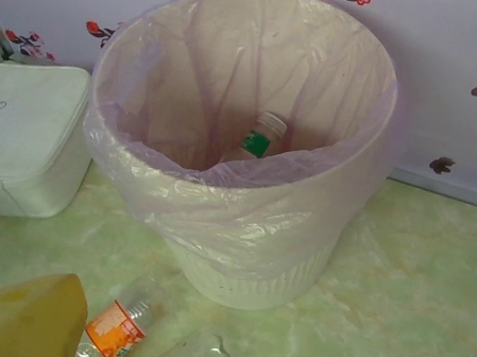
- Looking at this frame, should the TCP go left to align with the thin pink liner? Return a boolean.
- True
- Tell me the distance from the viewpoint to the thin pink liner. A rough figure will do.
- ~288 millimetres
